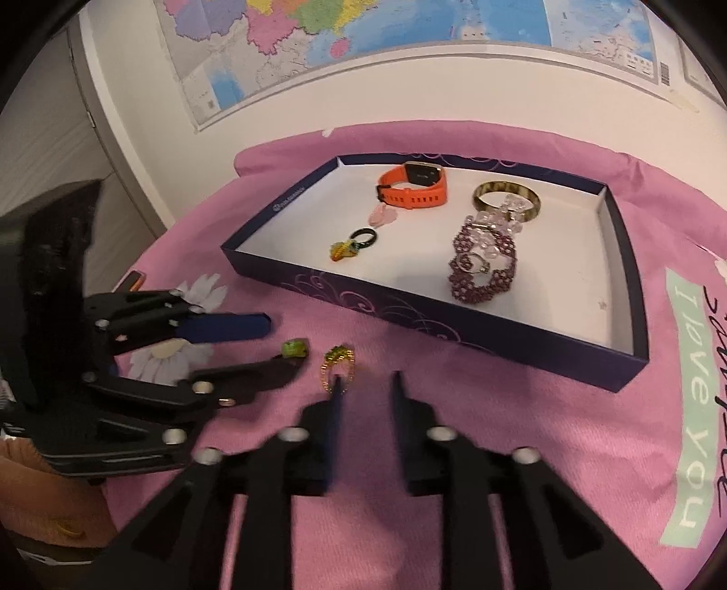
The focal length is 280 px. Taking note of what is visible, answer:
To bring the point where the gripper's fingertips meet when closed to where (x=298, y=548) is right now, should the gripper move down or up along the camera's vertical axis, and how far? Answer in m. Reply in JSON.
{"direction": "down", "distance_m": 0.069}

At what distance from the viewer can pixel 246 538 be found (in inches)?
1.57

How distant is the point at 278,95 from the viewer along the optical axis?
36.4 centimetres

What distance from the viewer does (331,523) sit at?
96 millimetres

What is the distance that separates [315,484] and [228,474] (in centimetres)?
2.6

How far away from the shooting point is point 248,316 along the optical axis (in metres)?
0.156

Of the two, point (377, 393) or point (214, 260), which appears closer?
point (377, 393)

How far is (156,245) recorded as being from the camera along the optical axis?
0.375 metres

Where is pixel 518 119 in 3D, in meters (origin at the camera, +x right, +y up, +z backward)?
(0.182, 0.233, -0.234)

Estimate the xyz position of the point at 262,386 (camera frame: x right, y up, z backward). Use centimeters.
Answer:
(-5.2, -3.6, -13.0)

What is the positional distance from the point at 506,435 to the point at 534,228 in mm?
159

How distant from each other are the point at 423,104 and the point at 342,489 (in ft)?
1.331

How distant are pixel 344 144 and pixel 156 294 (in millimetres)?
352

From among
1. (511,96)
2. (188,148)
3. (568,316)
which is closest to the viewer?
(568,316)

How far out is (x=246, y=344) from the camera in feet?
0.578

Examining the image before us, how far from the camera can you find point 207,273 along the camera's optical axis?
0.254 metres

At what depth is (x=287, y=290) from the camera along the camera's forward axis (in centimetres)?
20.1

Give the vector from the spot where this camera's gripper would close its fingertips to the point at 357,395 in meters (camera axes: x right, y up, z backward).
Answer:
(-0.005, -0.004, -0.007)

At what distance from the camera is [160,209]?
104.8cm

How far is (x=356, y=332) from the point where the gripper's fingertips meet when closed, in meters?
0.042

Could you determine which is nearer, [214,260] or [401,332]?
[401,332]

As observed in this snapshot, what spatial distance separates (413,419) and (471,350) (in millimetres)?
64

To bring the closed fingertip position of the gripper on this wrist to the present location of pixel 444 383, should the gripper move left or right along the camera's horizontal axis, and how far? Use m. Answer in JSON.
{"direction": "right", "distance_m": 0.037}

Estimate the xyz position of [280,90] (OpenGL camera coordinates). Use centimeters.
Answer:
(-14.9, 39.4, -35.4)

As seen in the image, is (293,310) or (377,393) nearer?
(377,393)

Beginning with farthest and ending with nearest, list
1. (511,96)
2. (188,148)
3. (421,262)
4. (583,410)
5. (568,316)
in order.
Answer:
(188,148) > (511,96) > (421,262) > (568,316) > (583,410)

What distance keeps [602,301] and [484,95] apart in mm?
275
